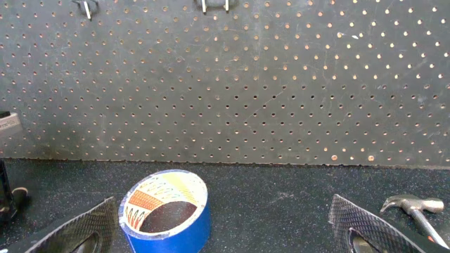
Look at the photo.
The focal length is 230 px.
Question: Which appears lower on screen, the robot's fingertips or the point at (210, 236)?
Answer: The point at (210, 236)

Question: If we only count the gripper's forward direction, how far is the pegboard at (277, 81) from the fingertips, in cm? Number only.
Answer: 22.9

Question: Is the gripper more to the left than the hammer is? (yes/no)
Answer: Yes

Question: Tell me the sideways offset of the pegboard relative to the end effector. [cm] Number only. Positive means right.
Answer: 6.7

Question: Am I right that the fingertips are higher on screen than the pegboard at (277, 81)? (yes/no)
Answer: No

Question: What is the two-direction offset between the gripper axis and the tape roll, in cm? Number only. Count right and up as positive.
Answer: (-7.3, -15.5)

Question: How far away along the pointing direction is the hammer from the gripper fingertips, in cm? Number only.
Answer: 12.0

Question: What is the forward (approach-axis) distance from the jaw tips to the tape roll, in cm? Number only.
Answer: 11.4

